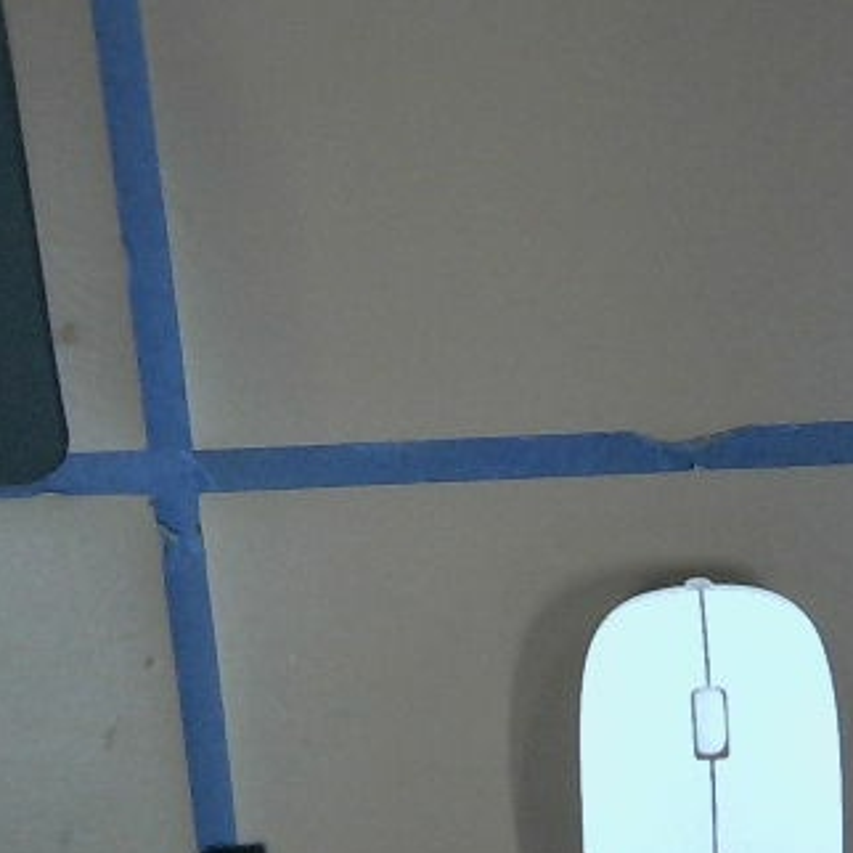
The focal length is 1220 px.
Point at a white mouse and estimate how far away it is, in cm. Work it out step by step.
Position in the image: (708, 692)
Opposite edges: (584, 802), (841, 802)
Apparent size = 841 - 584 = 257 px
Actual size: about 5.7 cm
Depth = focal length * actual size / apparent size = 1220 * 5.7 / 257 = 27.1 cm
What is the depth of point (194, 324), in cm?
26.6
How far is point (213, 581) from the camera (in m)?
0.281
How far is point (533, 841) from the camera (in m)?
0.298
